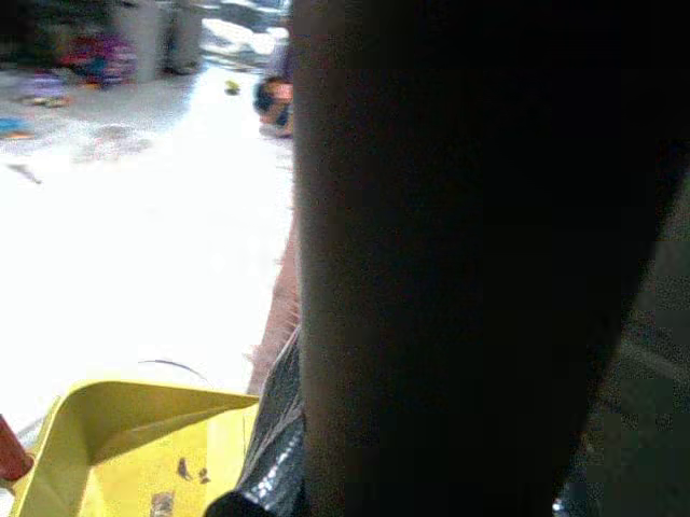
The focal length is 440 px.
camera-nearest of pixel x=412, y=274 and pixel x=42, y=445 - Pixel x=412, y=274.
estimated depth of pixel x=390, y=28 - 6cm.
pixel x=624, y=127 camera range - 6cm.
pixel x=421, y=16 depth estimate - 6cm.
